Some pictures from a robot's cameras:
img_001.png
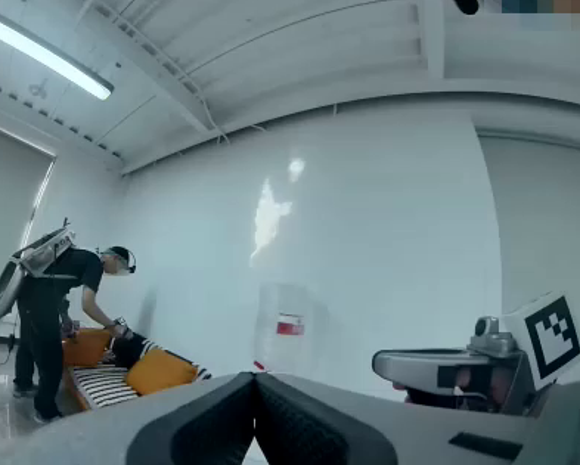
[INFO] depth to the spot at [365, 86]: 5 ft
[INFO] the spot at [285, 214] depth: 5 ft
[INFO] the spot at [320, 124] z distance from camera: 6 ft
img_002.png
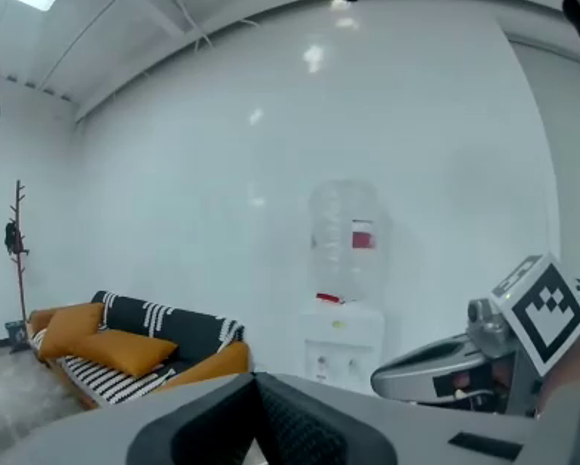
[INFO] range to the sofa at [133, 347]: 3 ft
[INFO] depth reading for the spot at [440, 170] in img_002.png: 3 ft
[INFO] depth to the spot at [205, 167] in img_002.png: 4 ft
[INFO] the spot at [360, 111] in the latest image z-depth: 4 ft
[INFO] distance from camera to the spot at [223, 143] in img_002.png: 4 ft
